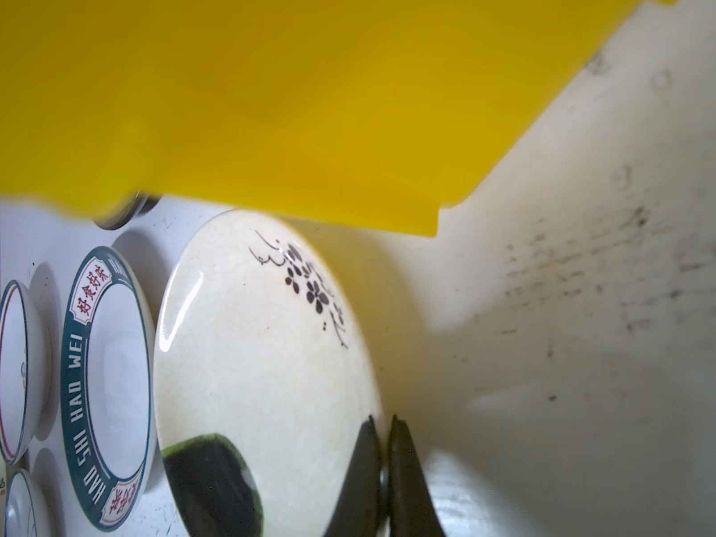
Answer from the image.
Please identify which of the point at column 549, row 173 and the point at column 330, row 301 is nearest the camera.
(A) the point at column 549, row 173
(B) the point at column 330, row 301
(A) the point at column 549, row 173
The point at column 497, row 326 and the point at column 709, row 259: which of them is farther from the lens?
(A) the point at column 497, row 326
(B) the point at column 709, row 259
(A) the point at column 497, row 326
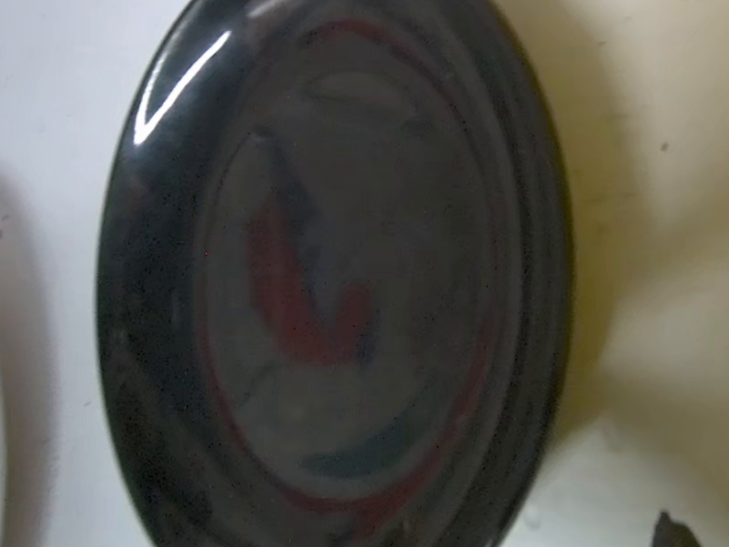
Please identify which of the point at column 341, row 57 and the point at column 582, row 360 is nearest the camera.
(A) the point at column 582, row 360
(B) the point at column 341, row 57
(A) the point at column 582, row 360
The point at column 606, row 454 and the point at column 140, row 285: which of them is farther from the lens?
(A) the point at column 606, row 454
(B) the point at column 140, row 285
(B) the point at column 140, row 285
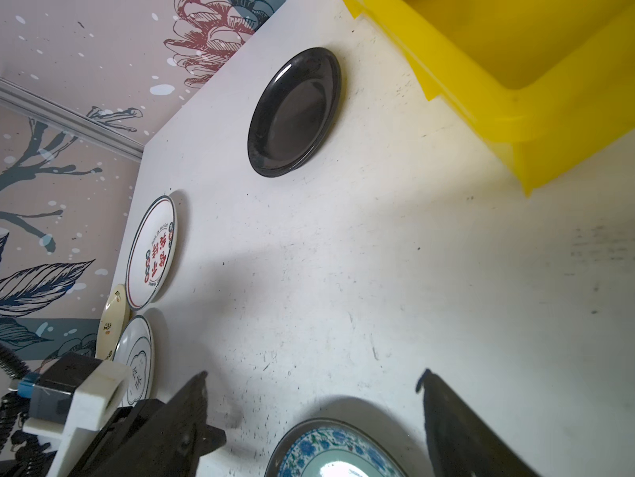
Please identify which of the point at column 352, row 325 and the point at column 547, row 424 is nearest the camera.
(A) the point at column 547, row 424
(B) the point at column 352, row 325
(A) the point at column 547, row 424
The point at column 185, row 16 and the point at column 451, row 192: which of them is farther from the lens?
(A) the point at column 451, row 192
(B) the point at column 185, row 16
(B) the point at column 185, row 16
